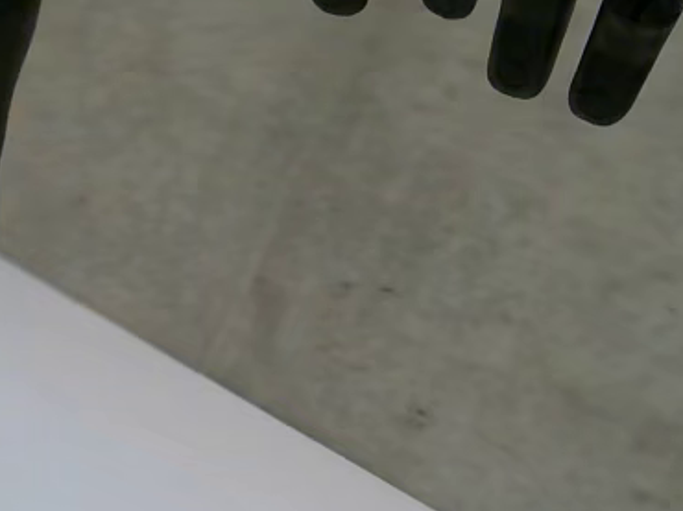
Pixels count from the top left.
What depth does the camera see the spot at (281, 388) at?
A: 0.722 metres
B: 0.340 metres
A: 0.722 metres
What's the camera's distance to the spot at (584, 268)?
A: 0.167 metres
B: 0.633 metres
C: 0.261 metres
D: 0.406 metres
B: 0.633 metres
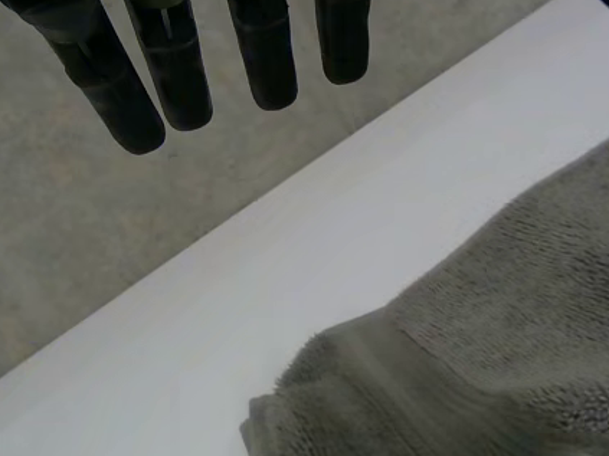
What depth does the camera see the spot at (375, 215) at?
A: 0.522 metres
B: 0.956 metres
A: 0.522 metres
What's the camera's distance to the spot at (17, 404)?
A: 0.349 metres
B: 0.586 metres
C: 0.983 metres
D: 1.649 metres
B: 0.586 metres
